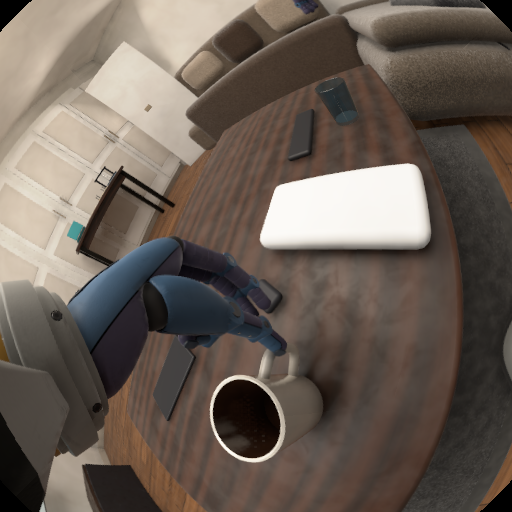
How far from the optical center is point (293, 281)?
276 mm

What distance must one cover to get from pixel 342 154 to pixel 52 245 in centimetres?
260.0

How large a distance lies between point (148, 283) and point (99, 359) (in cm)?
4.2

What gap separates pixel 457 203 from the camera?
448mm

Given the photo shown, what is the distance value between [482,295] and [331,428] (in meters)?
0.59

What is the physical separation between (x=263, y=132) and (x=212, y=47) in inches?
78.74

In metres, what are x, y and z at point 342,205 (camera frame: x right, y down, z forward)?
(0.106, -0.062, 0.232)

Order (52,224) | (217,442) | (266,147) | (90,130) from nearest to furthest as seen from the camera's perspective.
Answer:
(217,442) < (266,147) < (52,224) < (90,130)

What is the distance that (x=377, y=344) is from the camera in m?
0.17

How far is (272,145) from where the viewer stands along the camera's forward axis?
18.72 inches

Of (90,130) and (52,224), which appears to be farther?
(90,130)

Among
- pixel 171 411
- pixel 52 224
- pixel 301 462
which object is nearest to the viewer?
pixel 301 462

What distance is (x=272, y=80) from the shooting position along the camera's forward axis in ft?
3.91

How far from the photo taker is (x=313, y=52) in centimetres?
88.8

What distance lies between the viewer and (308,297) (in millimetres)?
251

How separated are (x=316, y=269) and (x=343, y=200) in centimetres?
9.6

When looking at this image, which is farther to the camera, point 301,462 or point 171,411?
point 171,411

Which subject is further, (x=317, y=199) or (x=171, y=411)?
(x=171, y=411)

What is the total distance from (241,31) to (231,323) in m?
2.33

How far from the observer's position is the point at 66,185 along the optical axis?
1.52m

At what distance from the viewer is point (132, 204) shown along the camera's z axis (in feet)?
7.22

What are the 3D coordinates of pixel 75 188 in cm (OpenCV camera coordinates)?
(-207.1, -77.5, 161.6)

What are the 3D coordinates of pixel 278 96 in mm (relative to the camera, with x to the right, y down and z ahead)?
(185, -1315, 1327)
